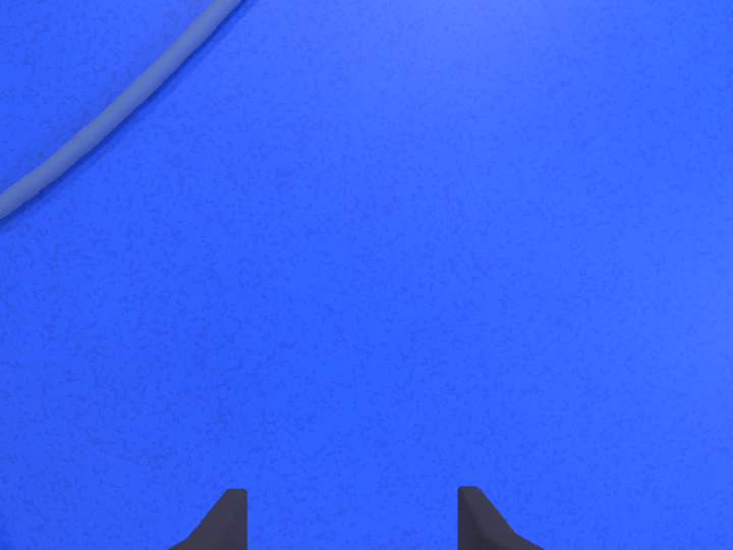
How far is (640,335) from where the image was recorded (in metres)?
0.203

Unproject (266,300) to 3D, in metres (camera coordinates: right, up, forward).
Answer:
(-0.034, -0.009, 0.194)

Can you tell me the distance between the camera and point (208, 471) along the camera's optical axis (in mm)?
192

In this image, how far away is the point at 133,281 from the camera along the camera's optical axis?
0.192 metres

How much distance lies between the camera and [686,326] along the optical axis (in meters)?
0.204

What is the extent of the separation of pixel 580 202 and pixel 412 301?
69 mm

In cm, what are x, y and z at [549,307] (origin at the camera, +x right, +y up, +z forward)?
(6.4, -1.1, 20.1)

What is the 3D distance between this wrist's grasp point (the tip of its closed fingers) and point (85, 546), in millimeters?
118

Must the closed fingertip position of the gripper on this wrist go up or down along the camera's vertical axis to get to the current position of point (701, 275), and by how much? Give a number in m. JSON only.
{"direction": "up", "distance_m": 0.055}

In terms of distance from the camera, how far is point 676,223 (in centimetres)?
20.5

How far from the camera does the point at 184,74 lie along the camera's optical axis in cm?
19.4

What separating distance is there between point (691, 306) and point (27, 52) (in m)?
0.243

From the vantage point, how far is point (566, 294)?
202mm

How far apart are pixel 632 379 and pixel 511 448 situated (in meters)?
0.049

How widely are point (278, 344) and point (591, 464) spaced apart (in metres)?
0.117

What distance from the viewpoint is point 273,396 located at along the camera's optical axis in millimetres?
194

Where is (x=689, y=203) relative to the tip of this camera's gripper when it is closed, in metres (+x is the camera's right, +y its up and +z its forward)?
(0.118, 0.081, 0.084)

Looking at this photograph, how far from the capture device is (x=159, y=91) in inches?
7.60

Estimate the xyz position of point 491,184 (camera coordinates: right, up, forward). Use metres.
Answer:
(0.043, 0.031, 0.200)

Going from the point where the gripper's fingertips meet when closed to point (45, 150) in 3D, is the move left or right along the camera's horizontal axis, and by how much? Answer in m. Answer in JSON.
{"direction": "left", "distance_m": 0.103}

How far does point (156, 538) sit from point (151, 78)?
0.495 feet

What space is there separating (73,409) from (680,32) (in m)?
0.247
